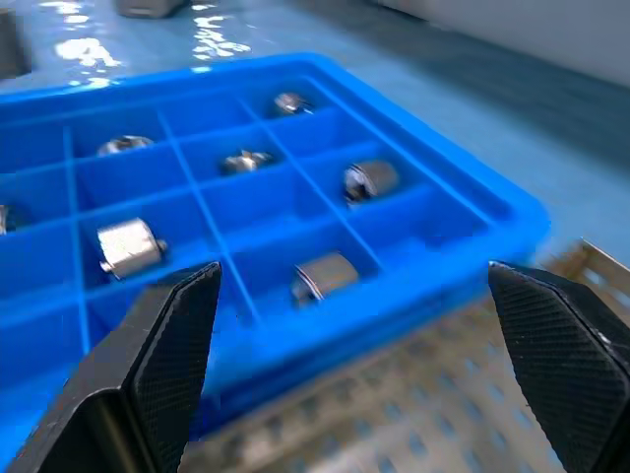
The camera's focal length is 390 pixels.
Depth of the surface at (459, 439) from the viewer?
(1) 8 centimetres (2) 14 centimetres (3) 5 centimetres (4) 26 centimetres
(2) 14 centimetres
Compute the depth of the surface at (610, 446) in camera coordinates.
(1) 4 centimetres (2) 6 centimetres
(2) 6 centimetres
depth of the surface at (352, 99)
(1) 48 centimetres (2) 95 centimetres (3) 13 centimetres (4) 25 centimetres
(4) 25 centimetres
